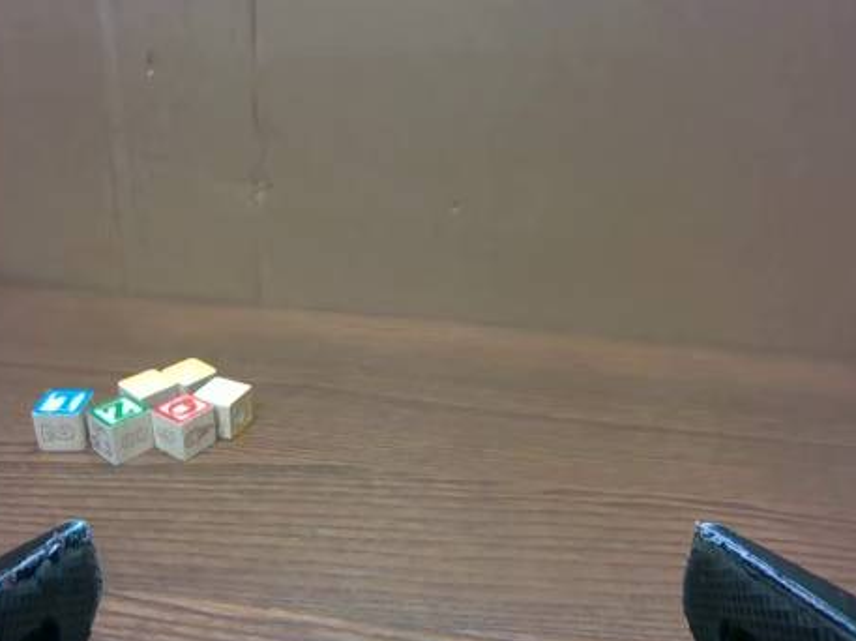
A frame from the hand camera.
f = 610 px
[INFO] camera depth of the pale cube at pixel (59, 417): 0.393 metres
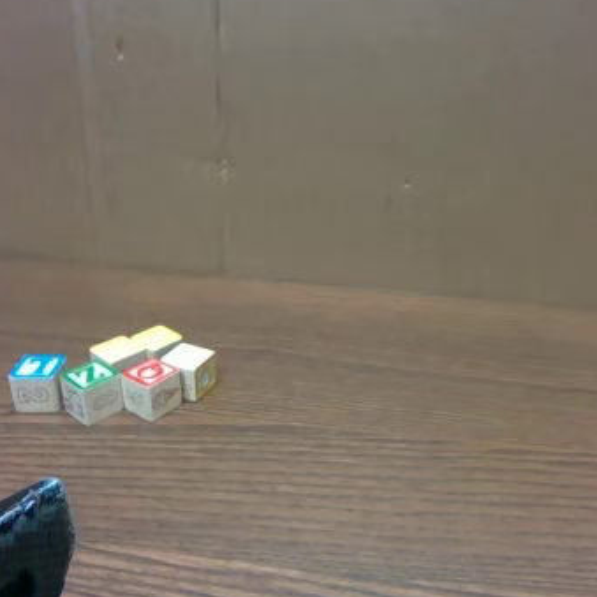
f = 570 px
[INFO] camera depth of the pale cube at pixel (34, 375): 0.394 metres
